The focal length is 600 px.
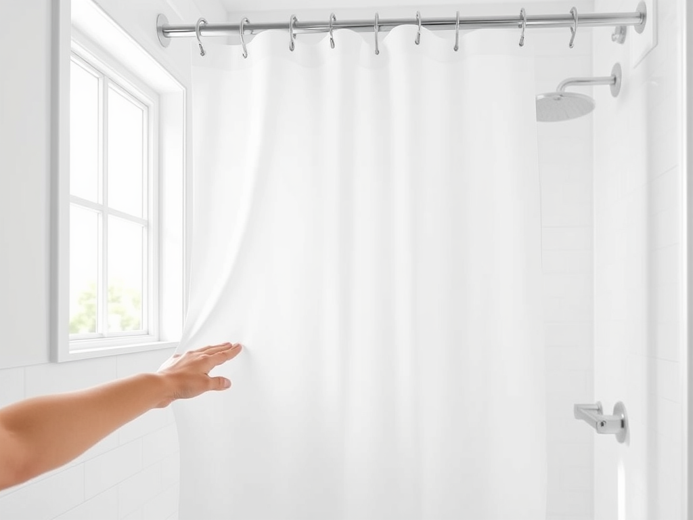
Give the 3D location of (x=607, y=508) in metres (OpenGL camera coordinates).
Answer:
(0.89, -0.85, -2.05)

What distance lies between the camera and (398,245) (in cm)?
134

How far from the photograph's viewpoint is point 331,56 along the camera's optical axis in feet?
4.57

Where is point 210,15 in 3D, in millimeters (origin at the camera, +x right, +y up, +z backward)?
(-549, 984, -2410)

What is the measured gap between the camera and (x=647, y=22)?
1.44 m

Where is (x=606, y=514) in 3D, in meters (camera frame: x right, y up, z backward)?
(0.90, -0.88, -2.07)

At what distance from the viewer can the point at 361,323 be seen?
1.34 meters

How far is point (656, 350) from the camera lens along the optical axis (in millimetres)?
1441

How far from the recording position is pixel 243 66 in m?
1.42

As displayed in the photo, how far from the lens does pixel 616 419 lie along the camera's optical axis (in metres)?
1.66

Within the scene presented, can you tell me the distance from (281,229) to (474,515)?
0.77 metres

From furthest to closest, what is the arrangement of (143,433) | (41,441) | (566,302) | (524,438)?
(566,302) > (143,433) > (524,438) > (41,441)

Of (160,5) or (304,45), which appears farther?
(160,5)

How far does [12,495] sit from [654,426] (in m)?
1.40

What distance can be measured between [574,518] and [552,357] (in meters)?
0.63

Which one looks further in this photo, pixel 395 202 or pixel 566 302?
pixel 566 302

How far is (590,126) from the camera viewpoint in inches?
95.1

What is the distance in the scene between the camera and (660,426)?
4.59 ft

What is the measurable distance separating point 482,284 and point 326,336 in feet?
1.21

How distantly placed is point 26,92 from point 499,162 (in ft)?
3.24

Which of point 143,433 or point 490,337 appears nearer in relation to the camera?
point 490,337

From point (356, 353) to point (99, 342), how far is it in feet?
2.57

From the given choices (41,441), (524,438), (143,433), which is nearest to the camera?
(41,441)
